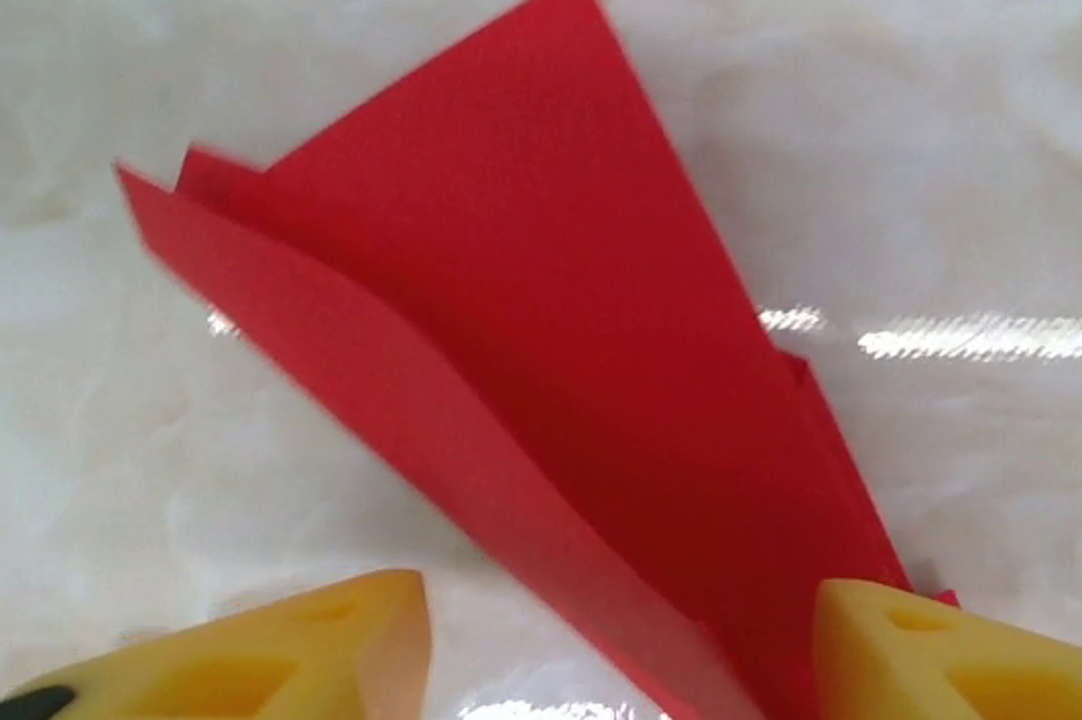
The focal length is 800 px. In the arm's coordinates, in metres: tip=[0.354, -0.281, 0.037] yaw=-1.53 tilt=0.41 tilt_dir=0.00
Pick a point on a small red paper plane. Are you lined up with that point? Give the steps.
Small red paper plane: pixel (572, 352)
Going straight down, the gripper lands at: (621, 552)
Offset right in the picture ≈ -0.007 m
Offset up in the picture ≈ 0.028 m
Picture right, in the arm's axes = (cos(yaw), sin(yaw)) = (cos(-1.53), sin(-1.53)) = (0.041, -0.999)
Picture up, in the arm's axes = (-sin(yaw), cos(yaw)) = (0.999, 0.041)
Move = offset right · picture right + offset up · picture up = -0.007 · (0.041, -0.999) + 0.028 · (0.999, 0.041) = (0.028, 0.008) m
Target = tip + move = (0.354, -0.281) + (0.028, 0.008) = (0.382, -0.273) m
Length of the move = √(0.028² + 0.008²) = 0.029 m
Lined up (within 0.02 m)? 0.029 ≥ 0.02, so no
